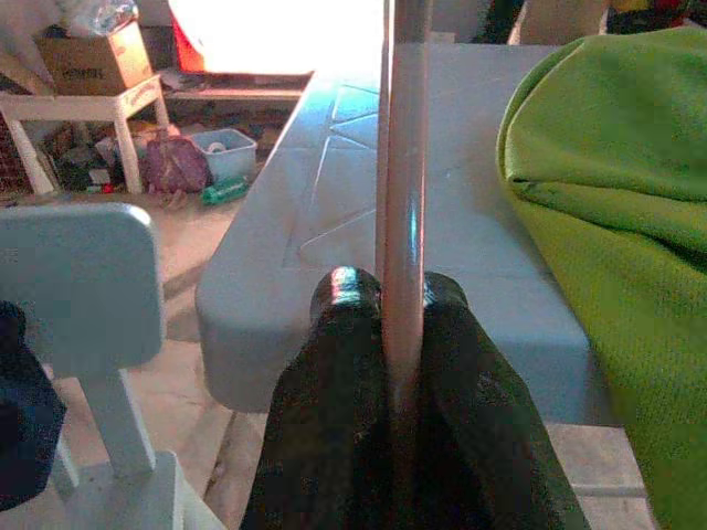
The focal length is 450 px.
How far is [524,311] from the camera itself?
141 millimetres

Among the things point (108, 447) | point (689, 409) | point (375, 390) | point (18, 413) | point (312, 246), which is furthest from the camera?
point (108, 447)

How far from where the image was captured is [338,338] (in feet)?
0.220

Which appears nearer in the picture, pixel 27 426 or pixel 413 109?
pixel 413 109

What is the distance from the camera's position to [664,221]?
0.535 feet

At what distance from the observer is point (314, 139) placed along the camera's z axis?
0.268 m

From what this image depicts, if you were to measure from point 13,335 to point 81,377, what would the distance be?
175mm

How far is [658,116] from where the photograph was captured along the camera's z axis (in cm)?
20.9

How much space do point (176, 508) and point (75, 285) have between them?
30.5 centimetres

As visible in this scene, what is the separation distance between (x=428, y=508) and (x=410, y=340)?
0.024 metres

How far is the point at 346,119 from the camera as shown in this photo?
29.9 centimetres

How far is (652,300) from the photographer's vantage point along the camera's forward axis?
134 millimetres

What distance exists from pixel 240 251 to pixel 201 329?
34mm

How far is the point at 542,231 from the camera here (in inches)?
6.68

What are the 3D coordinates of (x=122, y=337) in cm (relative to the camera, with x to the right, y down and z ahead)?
(-25.4, 8.0, 48.5)

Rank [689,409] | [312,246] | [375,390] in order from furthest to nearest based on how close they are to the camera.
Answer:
[312,246]
[689,409]
[375,390]

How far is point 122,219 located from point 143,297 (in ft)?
0.284

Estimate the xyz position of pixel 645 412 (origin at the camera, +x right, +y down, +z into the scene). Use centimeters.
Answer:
(8.1, 4.2, 12.5)

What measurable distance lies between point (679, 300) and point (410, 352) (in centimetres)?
10.6

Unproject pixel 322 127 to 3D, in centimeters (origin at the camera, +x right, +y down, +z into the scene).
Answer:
(-2.2, -8.8, 28.7)

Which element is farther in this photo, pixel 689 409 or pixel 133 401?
pixel 133 401

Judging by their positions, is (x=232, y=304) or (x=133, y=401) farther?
(x=133, y=401)

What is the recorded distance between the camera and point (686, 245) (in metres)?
0.157
